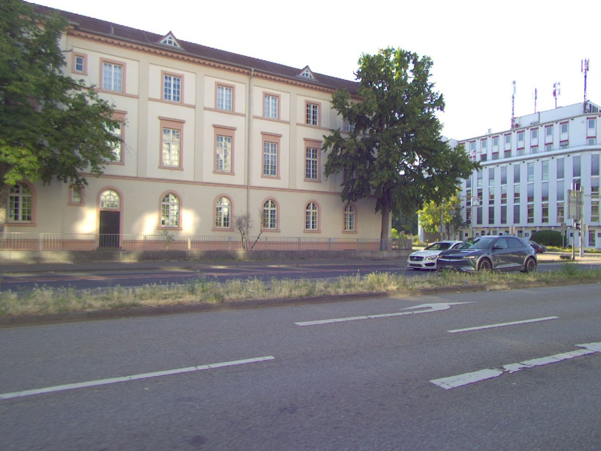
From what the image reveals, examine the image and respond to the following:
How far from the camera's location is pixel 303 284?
30.7 feet

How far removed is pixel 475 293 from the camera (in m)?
10.0

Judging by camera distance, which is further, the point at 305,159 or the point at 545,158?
the point at 545,158

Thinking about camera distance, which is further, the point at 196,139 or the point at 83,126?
the point at 196,139

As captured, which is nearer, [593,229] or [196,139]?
[196,139]

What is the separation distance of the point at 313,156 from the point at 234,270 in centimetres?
1655

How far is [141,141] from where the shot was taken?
82.3ft

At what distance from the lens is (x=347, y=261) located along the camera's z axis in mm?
23699

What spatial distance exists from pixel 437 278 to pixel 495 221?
72803 millimetres

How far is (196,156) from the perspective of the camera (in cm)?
2674

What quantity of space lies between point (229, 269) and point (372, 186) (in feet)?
43.4

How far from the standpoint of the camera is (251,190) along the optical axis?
2858cm

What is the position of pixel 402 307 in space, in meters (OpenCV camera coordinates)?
(2.07, 1.58, 8.01)

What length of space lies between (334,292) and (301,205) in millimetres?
21853

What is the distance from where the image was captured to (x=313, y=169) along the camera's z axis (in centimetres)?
3134

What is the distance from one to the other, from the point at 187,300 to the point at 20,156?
14.2 metres

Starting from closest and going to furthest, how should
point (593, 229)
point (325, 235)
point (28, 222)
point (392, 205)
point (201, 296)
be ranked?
point (201, 296) < point (28, 222) < point (392, 205) < point (325, 235) < point (593, 229)

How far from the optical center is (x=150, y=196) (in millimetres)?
25305

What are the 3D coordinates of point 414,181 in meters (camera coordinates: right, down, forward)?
(7.90, -2.93, 27.62)

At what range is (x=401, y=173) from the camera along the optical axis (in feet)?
99.5

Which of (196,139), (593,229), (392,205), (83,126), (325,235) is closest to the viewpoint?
(83,126)

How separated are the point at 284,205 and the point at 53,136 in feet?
51.2

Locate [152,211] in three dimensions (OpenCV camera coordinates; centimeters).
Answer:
(-938, -84, 2534)
